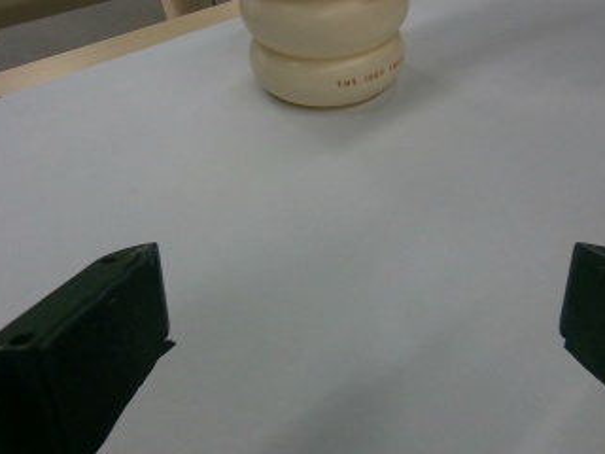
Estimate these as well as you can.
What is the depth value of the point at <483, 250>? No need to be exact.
18cm
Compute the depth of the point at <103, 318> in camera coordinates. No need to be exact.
7cm
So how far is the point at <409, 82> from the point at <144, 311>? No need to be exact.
25cm
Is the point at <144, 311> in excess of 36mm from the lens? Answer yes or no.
yes
